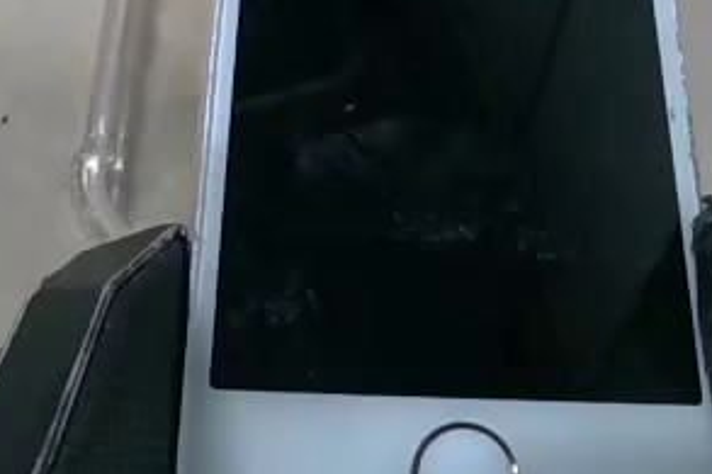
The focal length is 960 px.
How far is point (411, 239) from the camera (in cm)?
9.8
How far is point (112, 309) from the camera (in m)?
0.076
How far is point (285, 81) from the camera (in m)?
0.104
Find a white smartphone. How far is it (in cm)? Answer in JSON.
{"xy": [445, 348], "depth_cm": 9.4}
